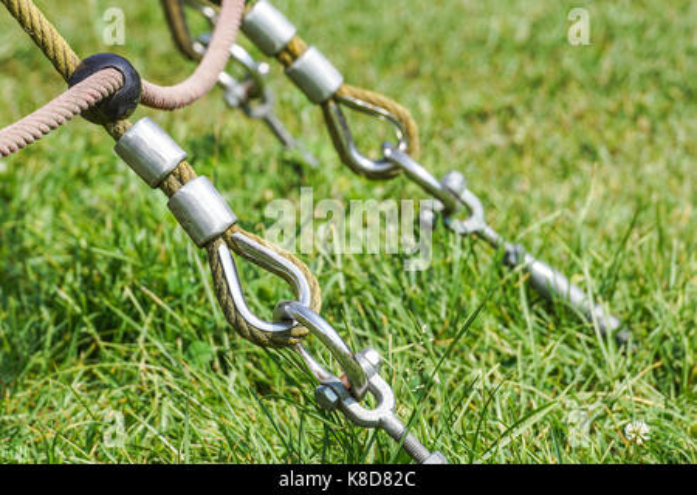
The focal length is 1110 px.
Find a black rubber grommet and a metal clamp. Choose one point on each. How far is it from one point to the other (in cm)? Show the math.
Black rubber grommet: at (116, 99), depth ≈ 67.9 cm
Metal clamp: at (149, 152), depth ≈ 68.5 cm
Offset in the image plane ≈ 3.7 cm
Depth offset = 68.5 - 67.9 = 0.6 cm
Straight-line distance = √(offset in the image plane² + depth offset²) = √(3.7² + 0.6²) = 3.7 cm
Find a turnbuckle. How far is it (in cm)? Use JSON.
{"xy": [513, 252], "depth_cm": 91.1}
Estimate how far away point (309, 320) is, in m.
0.67
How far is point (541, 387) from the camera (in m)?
0.84
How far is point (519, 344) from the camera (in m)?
0.88
